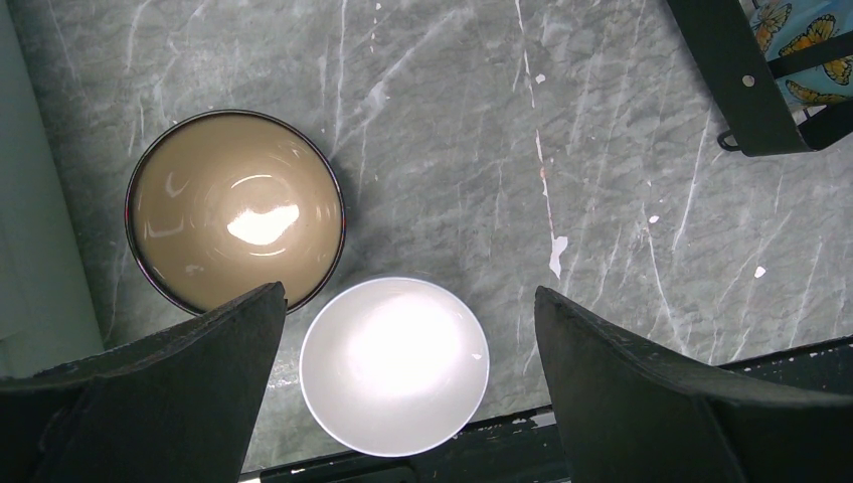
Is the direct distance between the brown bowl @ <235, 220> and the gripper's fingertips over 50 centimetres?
Nope
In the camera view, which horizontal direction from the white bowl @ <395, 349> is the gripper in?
right
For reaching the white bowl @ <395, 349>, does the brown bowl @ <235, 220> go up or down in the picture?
down
